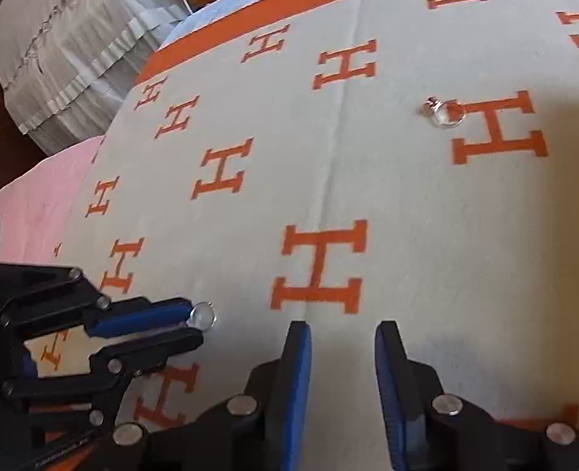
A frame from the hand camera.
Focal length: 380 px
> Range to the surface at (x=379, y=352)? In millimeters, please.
108 mm
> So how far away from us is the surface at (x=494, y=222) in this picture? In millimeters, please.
140 mm
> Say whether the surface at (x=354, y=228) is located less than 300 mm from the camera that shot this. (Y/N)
Y
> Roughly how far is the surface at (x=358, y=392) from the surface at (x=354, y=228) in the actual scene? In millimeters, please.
75 mm
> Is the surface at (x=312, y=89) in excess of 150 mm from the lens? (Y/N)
Y
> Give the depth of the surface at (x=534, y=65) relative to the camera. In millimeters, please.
161 mm
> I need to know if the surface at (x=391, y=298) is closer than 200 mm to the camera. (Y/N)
Y
